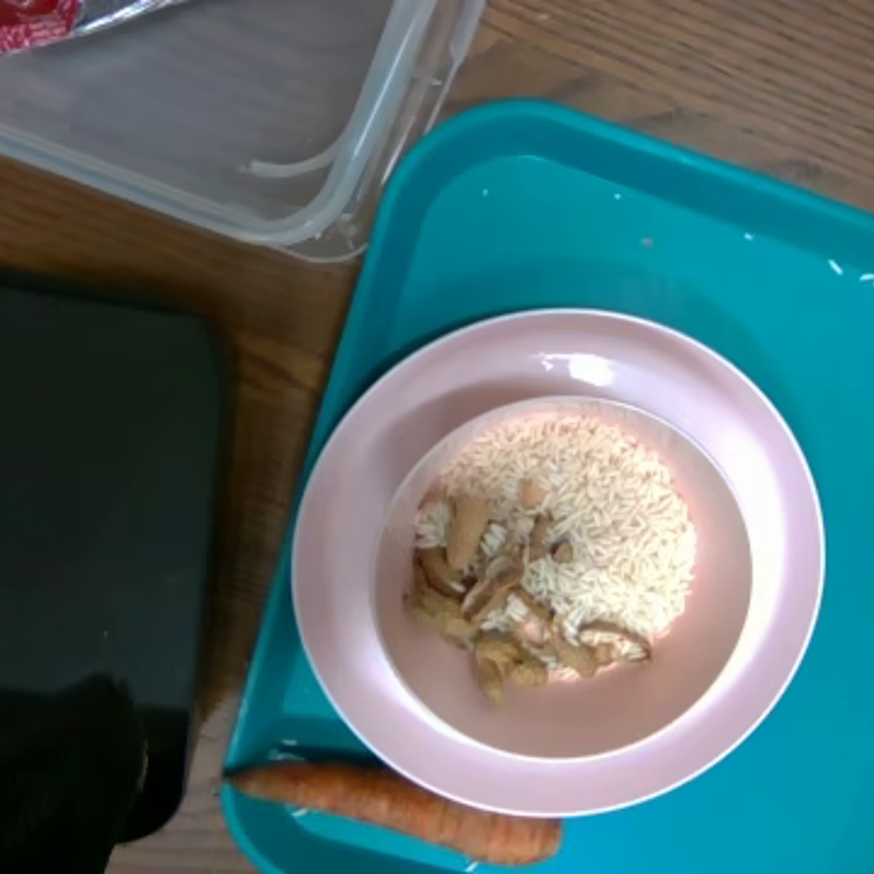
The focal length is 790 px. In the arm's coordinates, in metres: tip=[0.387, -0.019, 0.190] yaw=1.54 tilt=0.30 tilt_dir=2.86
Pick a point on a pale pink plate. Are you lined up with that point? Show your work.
Pale pink plate: at (547, 353)
Going straight down, the gripper lands at: (477, 450)
Error right in the picture ≈ 0.024 m
Error up in the picture ≈ 0.034 m
Picture right, in the arm's axes = (cos(yaw), sin(yaw)) = (cos(1.54), sin(1.54)) = (0.031, 1.000)
Picture up, in the arm's axes = (-sin(yaw), cos(yaw)) = (-1.000, 0.031)
Move = error right × picture right + error up × picture up = 0.024 × (0.031, 1.000) + 0.034 × (-1.000, 0.031) = (-0.033, 0.025) m
Target = tip + move = (0.387, -0.019) + (-0.033, 0.025) = (0.354, 0.006) m
Length of the move = √((-0.033)² + 0.025²) = 0.041 m
Lined up (within 0.02 m)? 0.041 ≥ 0.02, so no
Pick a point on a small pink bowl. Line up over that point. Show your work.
Small pink bowl: at (569, 719)
Going straight down, the gripper lands at: (477, 450)
Error right in the picture ≈ 0.032 m
Error up in the picture ≈ -0.092 m
Picture right, in the arm's axes = (cos(yaw), sin(yaw)) = (cos(1.54), sin(1.54)) = (0.031, 1.000)
Picture up, in the arm's axes = (-sin(yaw), cos(yaw)) = (-1.000, 0.031)
Move = error right × picture right + error up × picture up = 0.032 × (0.031, 1.000) + (-0.092) × (-1.000, 0.031) = (0.093, 0.029) m
Target = tip + move = (0.387, -0.019) + (0.093, 0.029) = (0.480, 0.010) m
Length of the move = √(0.093² + 0.029²) = 0.097 m
Lined up already (within 0.02 m)? 0.097 ≥ 0.02, so no
